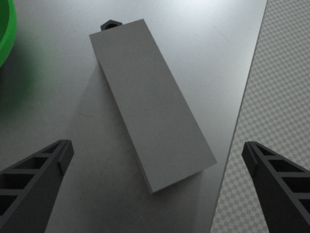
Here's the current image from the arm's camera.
Along the camera's viewing axis, the block at (150,105) is 151 mm out.
A string stretched from the surface at (257,219) to the block at (150,105) would measure 830 mm.
The distance from the camera to the surface at (140,127) comes out to 145 mm.
The surface at (259,222) sits deeper in the scene than the surface at (14,95), by 618 mm.
The camera sees the surface at (64,41) at a depth of 205 mm.
